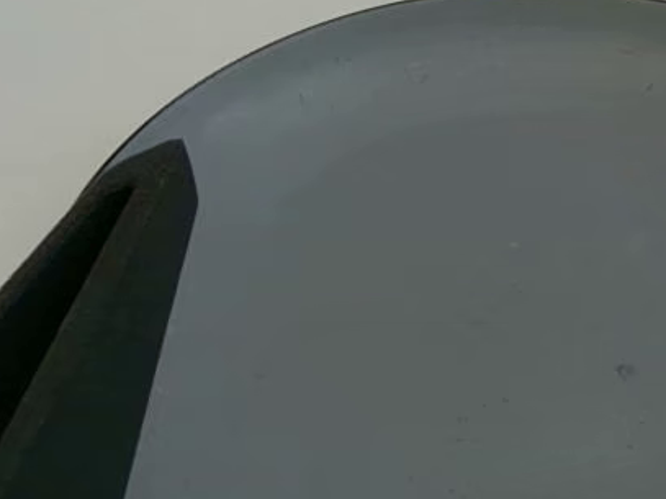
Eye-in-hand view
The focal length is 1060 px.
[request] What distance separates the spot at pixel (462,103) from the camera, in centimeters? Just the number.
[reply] 31.7
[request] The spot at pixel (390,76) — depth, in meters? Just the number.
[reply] 0.325
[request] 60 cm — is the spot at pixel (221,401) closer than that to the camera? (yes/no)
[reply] Yes
